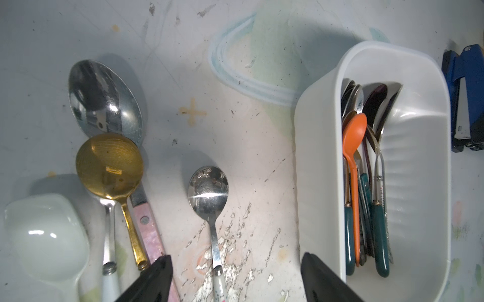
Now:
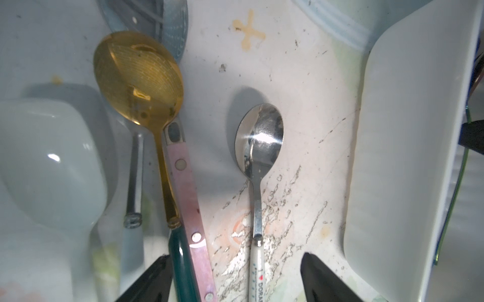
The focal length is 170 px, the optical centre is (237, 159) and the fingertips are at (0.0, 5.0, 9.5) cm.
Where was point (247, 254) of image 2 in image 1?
[211, 282]
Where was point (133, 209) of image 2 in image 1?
[109, 260]
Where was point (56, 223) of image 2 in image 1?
[52, 277]
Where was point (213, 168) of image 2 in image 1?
[174, 217]
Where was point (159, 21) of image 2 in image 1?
[119, 124]
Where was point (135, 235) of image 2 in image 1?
[111, 279]
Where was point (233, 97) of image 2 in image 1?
[186, 160]
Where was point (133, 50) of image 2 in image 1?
[103, 147]
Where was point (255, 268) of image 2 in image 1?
[217, 294]
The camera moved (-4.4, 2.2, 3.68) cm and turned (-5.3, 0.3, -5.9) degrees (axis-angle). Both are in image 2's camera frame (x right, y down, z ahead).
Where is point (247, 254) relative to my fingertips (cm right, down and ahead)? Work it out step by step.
Same point in image 1: (211, 282)
Lens distortion: small
Corrected for the turn = (211, 282) rotated by (5.3, -0.3, 5.9) degrees = (201, 257)
Parallax in x = 201 - 247 = -46 px
Pixels from centre = 201 - 237 = -36 px
Depth = (focal length * move right - pixels from centre * move ahead) / parallax = (170 * (-4.4) - (-36) * 3.68) / (-46) = (-748 - (-132.48)) / (-46) = -615.52 / (-46) = 13.4 cm
Right of the camera ~ 0.8 cm
Down from the camera ~ 7.0 cm
From the fingertips = (right, down, depth) - fingertips = (0.8, 7.0, 13.4) - (0.0, 5.0, 9.5) = (0.8, 2.0, 3.9) cm
Between the fingers? no
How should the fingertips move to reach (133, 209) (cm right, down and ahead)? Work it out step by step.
Same point in image 1: (109, 260)
Lens distortion: small
Corrected for the turn = (109, 260) rotated by (5.3, -0.3, 5.9) degrees = (105, 227)
Parallax in x = 105 - 133 = -28 px
Pixels from centre = 105 - 237 = -132 px
Depth = (focal length * move right - pixels from centre * move ahead) / parallax = (170 * (-4.4) - (-132) * 3.68) / (-28) = (-748 - (-485.76)) / (-28) = -262.24 / (-28) = 9.4 cm
Right of the camera ~ -5.7 cm
Down from the camera ~ 2.6 cm
From the fingertips = (right, down, depth) - fingertips = (-5.7, 2.6, 9.4) - (0.0, 5.0, 9.5) = (-5.7, -2.4, -0.1) cm
Between the fingers? no
